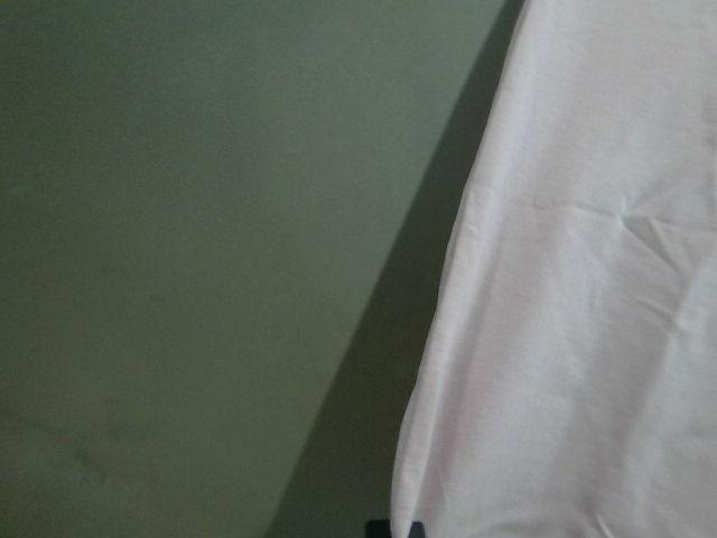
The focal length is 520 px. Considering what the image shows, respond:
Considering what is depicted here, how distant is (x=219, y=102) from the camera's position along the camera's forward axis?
0.18 metres

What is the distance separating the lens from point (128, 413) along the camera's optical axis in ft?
0.57

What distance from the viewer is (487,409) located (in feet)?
0.58

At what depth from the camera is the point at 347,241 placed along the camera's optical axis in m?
0.18

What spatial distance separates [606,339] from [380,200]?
93 millimetres

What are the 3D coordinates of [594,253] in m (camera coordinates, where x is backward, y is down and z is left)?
(-0.183, -0.006, -0.082)

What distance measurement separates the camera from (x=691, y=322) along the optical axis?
0.18m

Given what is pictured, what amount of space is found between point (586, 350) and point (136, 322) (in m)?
0.15

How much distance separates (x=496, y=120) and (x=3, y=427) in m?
0.20

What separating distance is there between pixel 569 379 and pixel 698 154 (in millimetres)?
92

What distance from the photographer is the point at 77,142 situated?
0.18 m

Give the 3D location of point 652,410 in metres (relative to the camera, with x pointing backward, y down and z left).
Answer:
(-0.180, 0.048, -0.101)

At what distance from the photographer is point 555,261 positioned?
0.18 m

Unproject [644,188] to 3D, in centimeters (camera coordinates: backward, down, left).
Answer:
(-18.3, -2.9, -10.1)

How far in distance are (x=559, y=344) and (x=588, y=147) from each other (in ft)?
0.23

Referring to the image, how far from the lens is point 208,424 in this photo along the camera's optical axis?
0.577ft

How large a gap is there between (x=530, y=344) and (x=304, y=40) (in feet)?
0.43

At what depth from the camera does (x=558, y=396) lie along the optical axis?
0.18 m
